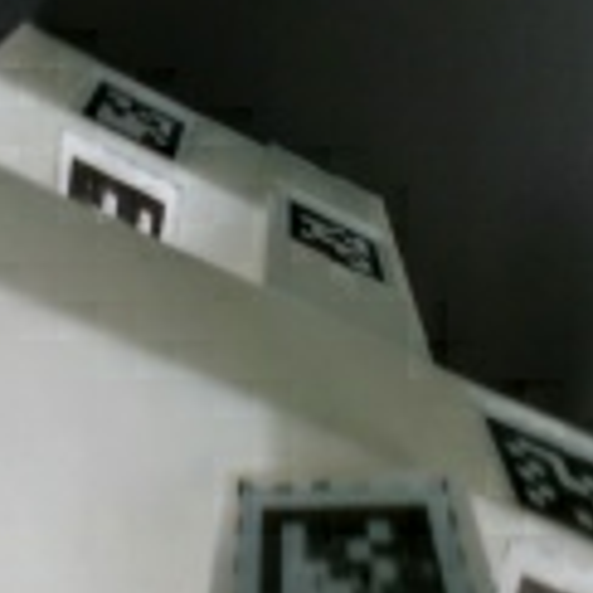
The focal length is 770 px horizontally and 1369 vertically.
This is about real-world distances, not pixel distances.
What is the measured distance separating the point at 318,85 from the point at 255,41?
0.017 m

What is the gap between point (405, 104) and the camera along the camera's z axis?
0.194 meters

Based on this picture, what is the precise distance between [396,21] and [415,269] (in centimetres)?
3.6

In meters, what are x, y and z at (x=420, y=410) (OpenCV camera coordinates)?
(0.019, 0.010, 0.116)

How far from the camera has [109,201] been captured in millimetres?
163

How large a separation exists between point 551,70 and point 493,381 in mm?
48

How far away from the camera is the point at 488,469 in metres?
0.110

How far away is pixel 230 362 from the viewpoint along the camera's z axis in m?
0.107

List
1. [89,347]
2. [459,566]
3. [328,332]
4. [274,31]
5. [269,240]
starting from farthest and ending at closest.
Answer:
1. [274,31]
2. [269,240]
3. [328,332]
4. [89,347]
5. [459,566]

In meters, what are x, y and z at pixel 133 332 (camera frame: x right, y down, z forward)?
(-0.022, 0.003, 0.103)

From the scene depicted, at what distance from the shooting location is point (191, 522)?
0.345 ft

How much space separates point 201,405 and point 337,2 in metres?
0.102

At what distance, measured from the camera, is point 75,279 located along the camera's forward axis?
0.107 m

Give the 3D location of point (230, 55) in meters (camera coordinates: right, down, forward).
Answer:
(-0.016, -0.033, 0.191)

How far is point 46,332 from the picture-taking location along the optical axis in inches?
3.97

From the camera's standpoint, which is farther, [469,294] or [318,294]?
[469,294]

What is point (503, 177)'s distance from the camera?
0.198 m

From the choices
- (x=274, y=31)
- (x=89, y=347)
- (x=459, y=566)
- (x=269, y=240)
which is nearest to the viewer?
(x=459, y=566)

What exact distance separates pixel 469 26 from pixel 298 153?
45mm

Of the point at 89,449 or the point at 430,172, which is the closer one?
the point at 89,449

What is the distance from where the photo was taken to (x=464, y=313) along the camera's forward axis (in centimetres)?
20.3

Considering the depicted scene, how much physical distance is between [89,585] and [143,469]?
13 millimetres

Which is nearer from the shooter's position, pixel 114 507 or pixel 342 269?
pixel 114 507
